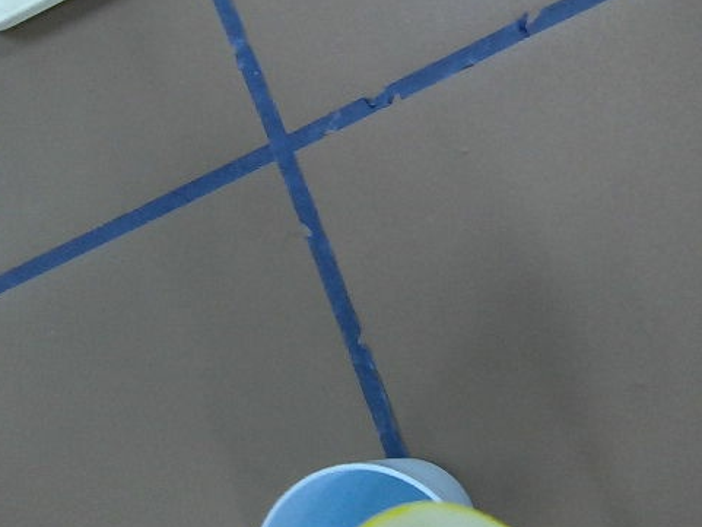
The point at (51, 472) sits 34.5 cm from the camera.
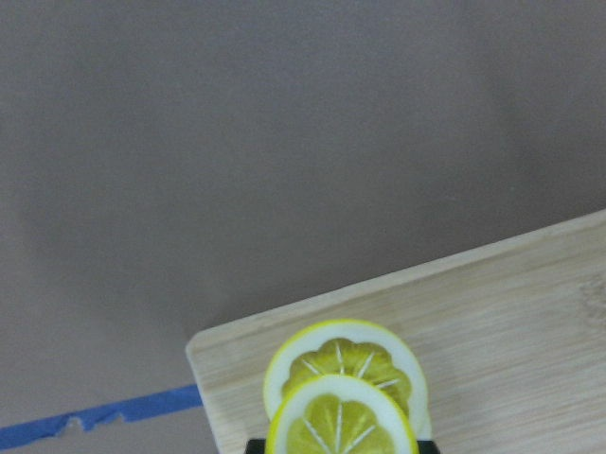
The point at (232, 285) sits 18.6 cm from the camera.
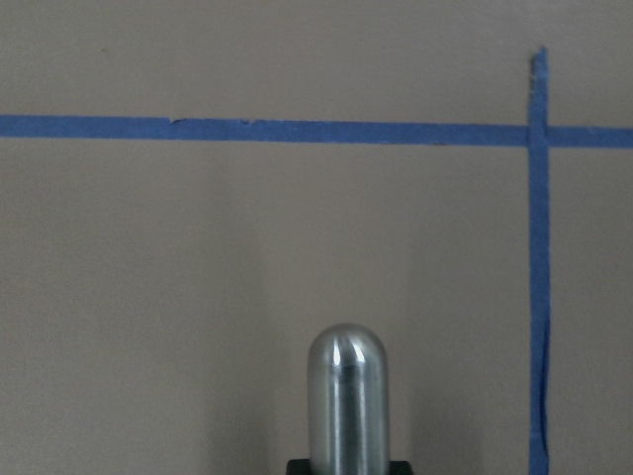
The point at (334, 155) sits 21.3 cm from the camera.
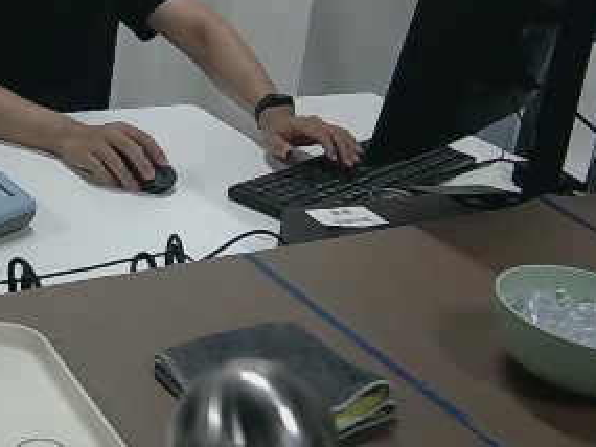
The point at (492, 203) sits 128.6 cm from the camera.
